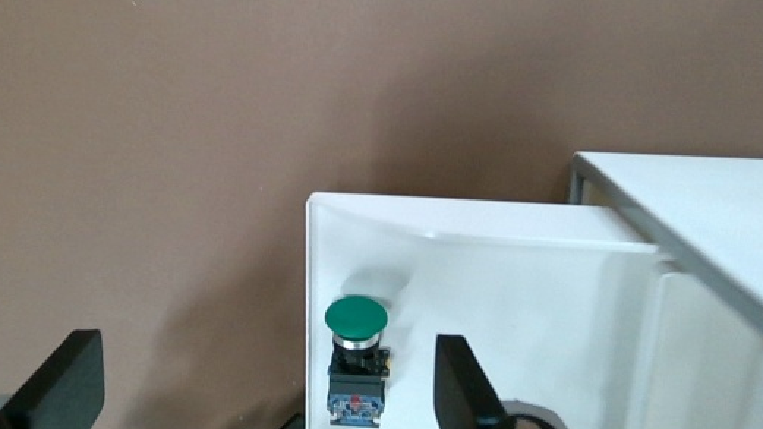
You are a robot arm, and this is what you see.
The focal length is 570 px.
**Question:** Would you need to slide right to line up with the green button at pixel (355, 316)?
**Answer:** Yes

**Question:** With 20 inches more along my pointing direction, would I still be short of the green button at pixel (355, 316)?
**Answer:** No

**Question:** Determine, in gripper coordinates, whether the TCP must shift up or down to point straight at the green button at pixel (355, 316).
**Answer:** Down

